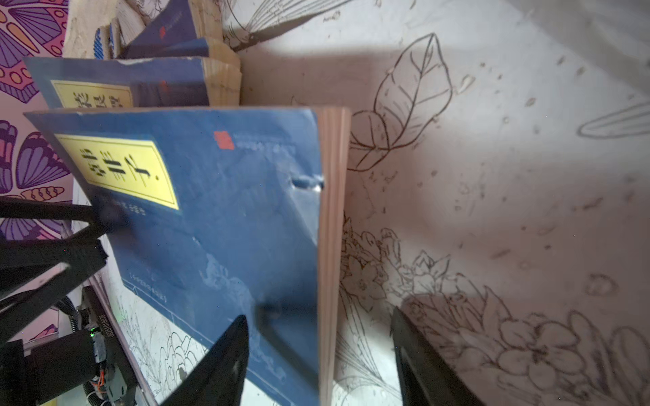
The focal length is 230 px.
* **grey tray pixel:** can't see any grey tray
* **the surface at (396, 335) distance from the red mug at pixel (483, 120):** can't see any red mug
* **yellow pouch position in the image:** can't see any yellow pouch
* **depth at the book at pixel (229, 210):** 82mm
